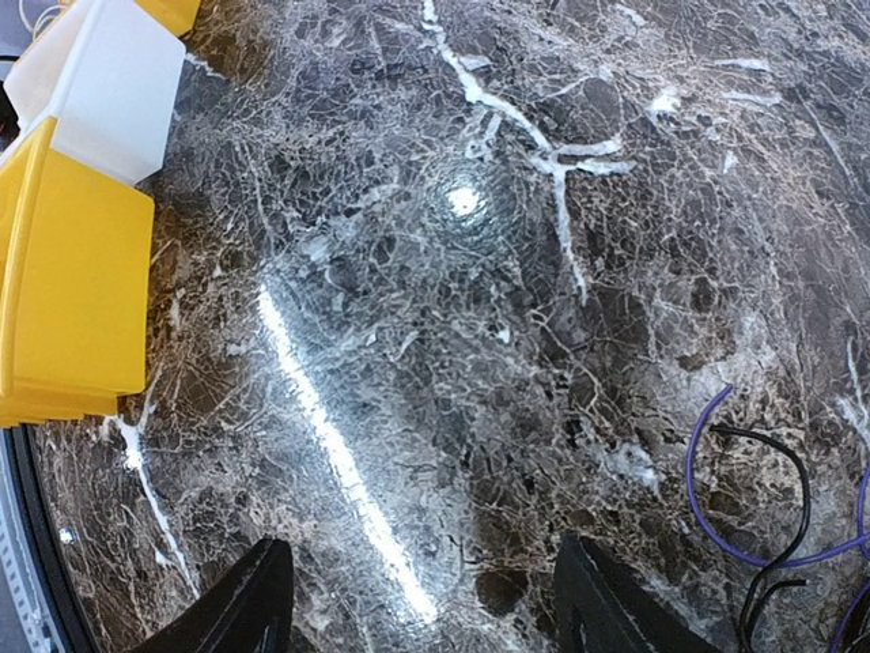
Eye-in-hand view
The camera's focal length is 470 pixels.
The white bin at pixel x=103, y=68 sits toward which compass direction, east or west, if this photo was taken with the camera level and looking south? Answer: East
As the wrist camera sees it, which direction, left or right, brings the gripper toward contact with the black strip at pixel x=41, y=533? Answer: Left
